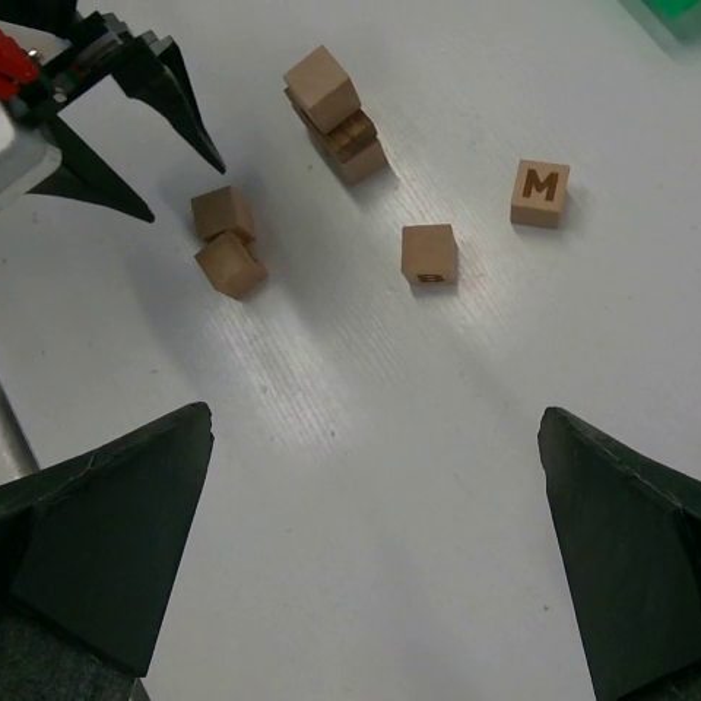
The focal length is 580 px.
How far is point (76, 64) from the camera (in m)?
0.250
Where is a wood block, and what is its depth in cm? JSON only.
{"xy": [539, 196], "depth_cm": 33.7}
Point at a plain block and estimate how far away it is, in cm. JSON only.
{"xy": [222, 211], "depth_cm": 37.5}
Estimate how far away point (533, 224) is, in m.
0.359
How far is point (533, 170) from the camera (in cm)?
33.9
